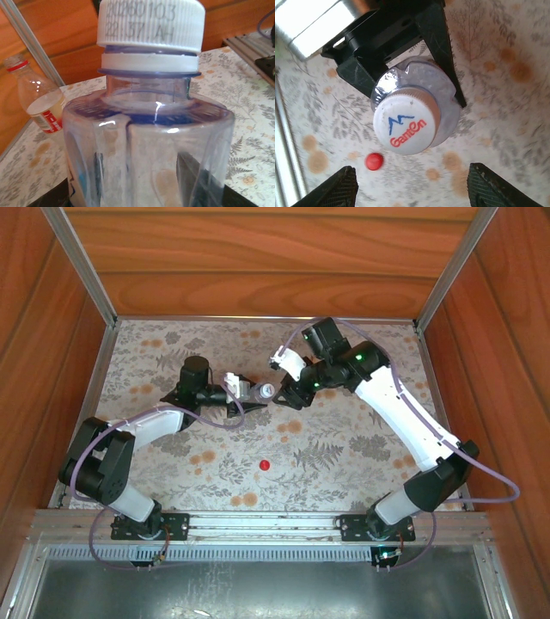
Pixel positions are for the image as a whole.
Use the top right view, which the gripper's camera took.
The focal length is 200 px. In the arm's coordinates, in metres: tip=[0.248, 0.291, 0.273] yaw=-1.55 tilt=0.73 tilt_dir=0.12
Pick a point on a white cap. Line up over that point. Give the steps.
White cap: pixel (407, 122)
Where the gripper would land: (426, 163)
Error right in the image ≈ -0.002 m
Error up in the image ≈ 0.023 m
Image right, in the arm's axes = (cos(yaw), sin(yaw)) = (cos(-1.55), sin(-1.55)) = (0.021, -1.000)
Image up, in the arm's axes = (-sin(yaw), cos(yaw)) = (1.000, 0.021)
Move = error right · image right + error up · image up = -0.002 · (0.021, -1.000) + 0.023 · (1.000, 0.021) = (0.023, 0.002) m
Target = tip + move = (0.248, 0.291) + (0.023, 0.002) = (0.271, 0.293) m
Distance to move = √(0.023² + 0.002²) = 0.023 m
Already lined up (within 0.02 m)? 0.023 ≥ 0.02, so no
